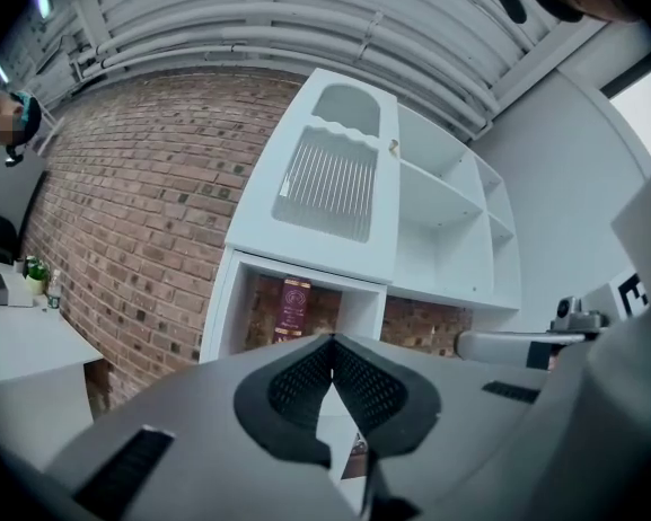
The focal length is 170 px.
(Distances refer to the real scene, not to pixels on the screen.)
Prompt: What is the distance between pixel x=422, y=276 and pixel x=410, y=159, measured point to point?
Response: 536 mm

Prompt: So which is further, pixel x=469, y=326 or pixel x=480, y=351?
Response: Pixel x=469, y=326

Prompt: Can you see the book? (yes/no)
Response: Yes

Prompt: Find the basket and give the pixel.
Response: Not in this picture

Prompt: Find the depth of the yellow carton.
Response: No yellow carton in view

